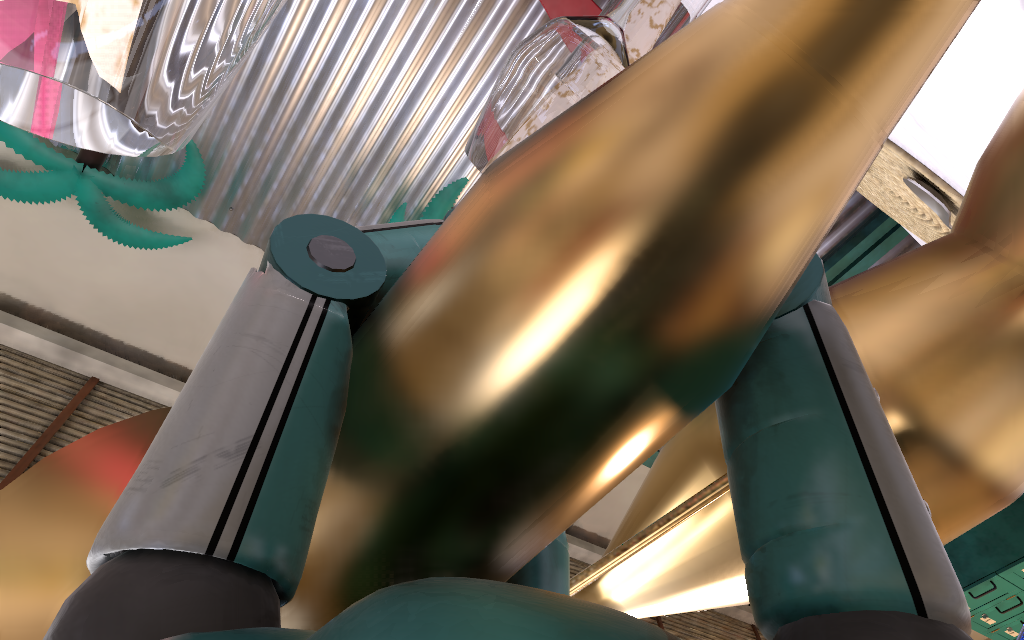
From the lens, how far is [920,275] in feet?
0.646

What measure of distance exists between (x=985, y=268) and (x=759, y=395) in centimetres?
17.8

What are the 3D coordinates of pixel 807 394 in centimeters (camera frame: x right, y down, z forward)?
(3.5, 0.9, 6.4)

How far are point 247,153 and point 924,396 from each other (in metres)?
1.762

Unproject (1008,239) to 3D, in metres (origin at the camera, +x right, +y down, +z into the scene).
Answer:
(0.168, -0.027, 0.182)

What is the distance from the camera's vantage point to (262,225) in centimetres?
171.5

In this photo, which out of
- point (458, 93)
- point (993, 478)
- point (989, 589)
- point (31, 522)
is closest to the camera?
point (31, 522)

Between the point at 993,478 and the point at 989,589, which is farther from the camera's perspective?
the point at 989,589

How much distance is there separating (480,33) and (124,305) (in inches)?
58.45

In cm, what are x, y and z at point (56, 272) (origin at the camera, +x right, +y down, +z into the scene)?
(-148.1, -15.4, 175.2)

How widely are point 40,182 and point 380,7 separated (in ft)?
3.464

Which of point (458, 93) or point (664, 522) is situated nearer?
point (664, 522)

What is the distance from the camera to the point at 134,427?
149mm

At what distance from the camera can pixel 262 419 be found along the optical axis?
2.41 inches

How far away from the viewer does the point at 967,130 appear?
0.341 m

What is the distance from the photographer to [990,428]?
0.175m

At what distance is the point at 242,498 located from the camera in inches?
2.16

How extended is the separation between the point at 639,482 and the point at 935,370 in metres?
2.594

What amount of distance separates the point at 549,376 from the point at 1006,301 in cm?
19.9

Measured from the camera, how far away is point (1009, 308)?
177mm

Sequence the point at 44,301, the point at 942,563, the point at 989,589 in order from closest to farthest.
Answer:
the point at 942,563 → the point at 44,301 → the point at 989,589

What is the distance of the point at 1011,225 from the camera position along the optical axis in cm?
18.1

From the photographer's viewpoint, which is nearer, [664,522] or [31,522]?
[31,522]
